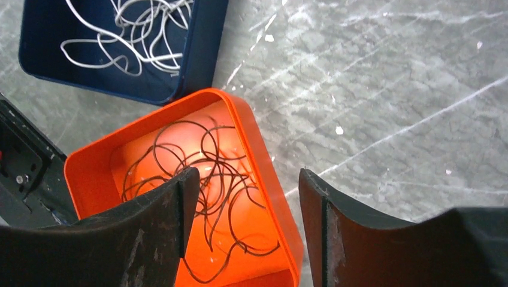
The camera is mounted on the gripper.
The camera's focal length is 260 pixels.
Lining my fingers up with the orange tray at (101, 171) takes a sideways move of 17 cm left.
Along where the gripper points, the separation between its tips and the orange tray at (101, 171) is 8 cm.
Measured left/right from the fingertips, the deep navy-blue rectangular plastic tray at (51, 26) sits 22 cm left.
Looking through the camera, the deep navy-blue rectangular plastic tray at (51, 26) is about 28 cm away.
